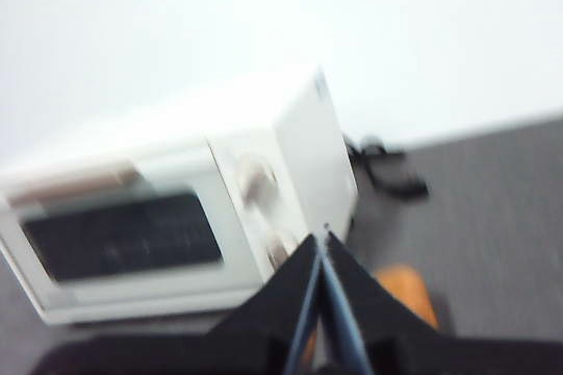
Prompt: The oven @ [182, 219] within 20 centimeters of the fingers' ends? (Y/N)
Response: N

